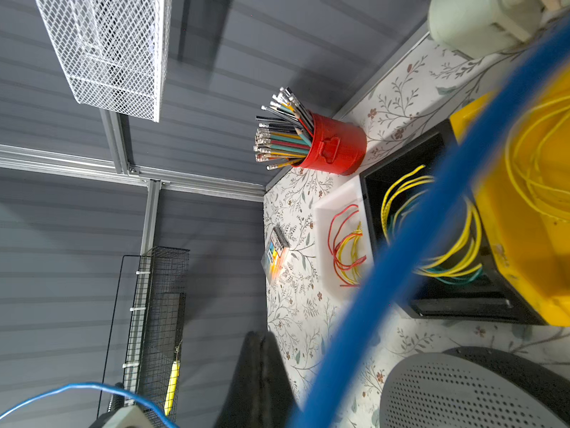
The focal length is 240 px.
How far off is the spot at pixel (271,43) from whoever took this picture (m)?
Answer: It's roughly 0.394 m from the lens.
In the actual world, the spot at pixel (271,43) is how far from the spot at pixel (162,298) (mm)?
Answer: Around 640 mm.
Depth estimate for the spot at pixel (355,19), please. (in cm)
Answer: I'd say 37.6 cm.
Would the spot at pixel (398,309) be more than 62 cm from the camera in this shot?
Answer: No
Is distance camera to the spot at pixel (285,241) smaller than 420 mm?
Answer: No
